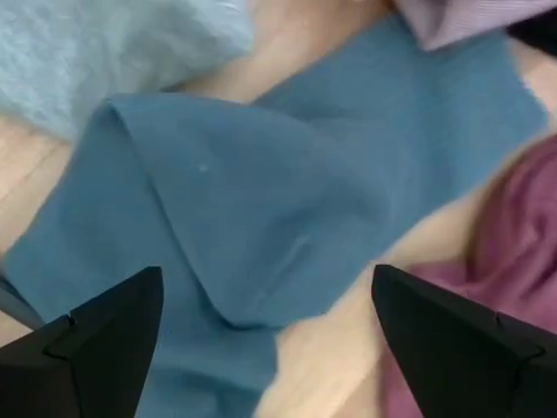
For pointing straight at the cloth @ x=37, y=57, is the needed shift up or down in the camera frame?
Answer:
Up
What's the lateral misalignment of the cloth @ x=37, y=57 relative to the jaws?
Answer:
6.5 centimetres left
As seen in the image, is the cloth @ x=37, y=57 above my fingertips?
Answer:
Yes
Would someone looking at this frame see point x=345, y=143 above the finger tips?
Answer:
Yes
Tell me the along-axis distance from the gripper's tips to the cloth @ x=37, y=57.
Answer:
Around 1.8 centimetres
